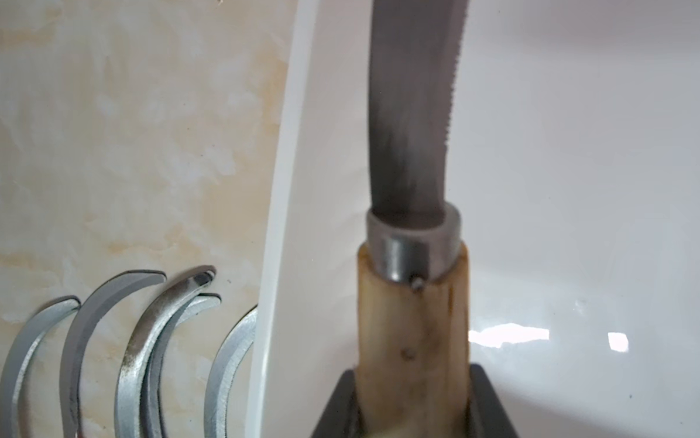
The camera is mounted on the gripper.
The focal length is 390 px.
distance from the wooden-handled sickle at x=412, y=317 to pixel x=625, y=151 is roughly 13.9 cm
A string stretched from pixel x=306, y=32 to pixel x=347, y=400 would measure 9.5 cm.
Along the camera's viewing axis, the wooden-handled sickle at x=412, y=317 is 6.7 cm out.
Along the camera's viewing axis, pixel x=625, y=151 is 14.8 cm out.
